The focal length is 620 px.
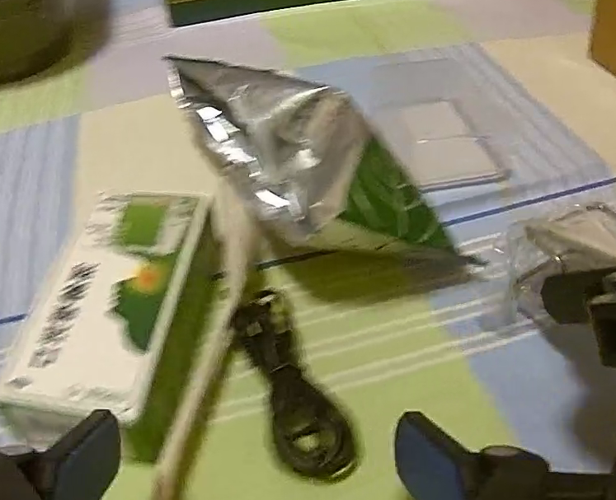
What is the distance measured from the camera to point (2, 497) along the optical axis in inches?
3.05

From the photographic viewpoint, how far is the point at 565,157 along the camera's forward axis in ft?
1.079

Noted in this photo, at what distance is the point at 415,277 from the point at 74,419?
152 mm

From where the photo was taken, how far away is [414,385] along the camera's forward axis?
0.733 ft

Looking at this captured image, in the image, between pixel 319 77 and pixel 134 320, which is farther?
pixel 319 77

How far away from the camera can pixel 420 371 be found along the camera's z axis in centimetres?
22.8

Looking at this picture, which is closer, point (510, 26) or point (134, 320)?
point (134, 320)

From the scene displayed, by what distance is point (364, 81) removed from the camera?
1.286 feet

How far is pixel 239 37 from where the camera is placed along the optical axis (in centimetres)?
44.9

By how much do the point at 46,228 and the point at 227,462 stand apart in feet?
0.534

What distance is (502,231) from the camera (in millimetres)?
285

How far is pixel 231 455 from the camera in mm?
203

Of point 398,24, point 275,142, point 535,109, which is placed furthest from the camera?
point 398,24

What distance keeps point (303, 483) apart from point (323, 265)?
104mm

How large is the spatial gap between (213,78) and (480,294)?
170 millimetres

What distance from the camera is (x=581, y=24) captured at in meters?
0.476

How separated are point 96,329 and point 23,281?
0.085 m

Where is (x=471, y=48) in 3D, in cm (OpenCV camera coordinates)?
(12.3, -15.0, 43.2)

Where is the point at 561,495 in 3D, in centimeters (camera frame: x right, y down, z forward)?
(4.1, 3.8, 8.7)

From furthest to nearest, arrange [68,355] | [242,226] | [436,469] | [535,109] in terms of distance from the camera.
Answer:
[535,109] > [242,226] > [68,355] > [436,469]

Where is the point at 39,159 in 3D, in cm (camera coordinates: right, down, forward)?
(-15.8, -5.5, 33.8)

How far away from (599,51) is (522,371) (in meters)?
0.302

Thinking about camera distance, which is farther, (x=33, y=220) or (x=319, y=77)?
(x=319, y=77)
